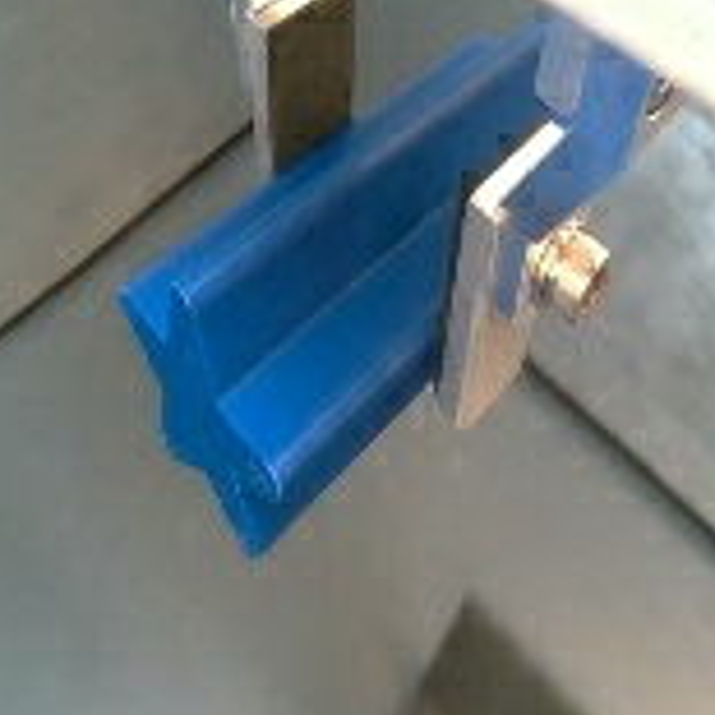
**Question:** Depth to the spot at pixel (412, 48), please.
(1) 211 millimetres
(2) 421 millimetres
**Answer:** 2

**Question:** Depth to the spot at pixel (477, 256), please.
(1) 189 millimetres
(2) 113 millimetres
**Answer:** 2

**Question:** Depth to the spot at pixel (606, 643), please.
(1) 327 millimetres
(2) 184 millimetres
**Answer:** 1

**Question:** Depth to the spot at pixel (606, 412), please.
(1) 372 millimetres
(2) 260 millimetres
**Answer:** 1

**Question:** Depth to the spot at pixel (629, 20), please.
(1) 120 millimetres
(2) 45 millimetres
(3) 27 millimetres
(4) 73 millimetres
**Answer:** 4

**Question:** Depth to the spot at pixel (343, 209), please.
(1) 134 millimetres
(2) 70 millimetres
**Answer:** 1

